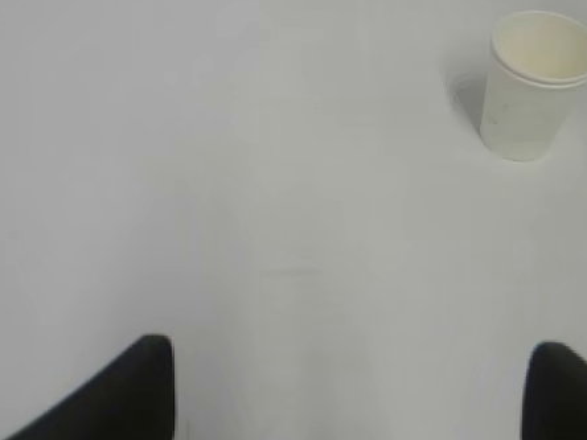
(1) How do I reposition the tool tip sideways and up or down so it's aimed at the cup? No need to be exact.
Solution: 14 centimetres to the right and 0 centimetres up
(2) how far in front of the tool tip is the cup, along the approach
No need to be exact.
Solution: 36 centimetres
